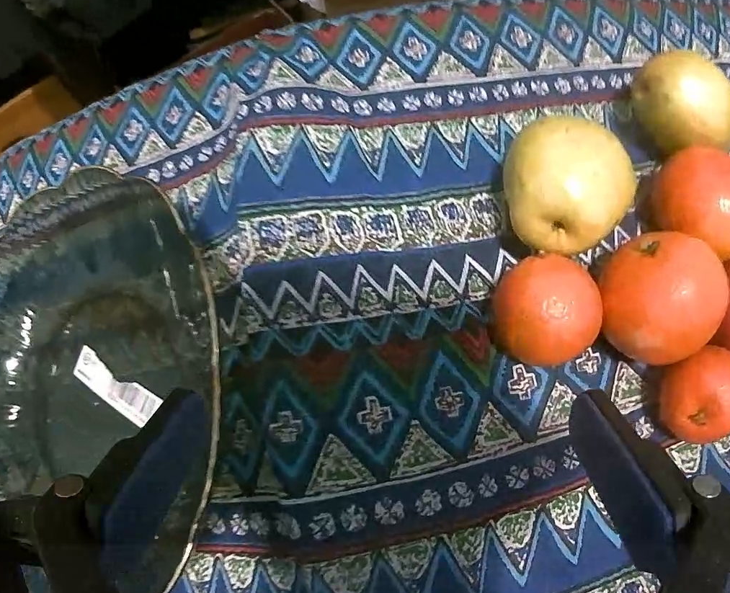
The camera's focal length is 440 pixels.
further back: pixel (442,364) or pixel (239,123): pixel (239,123)
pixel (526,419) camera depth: 0.18 metres
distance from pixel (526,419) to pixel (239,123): 0.21 metres
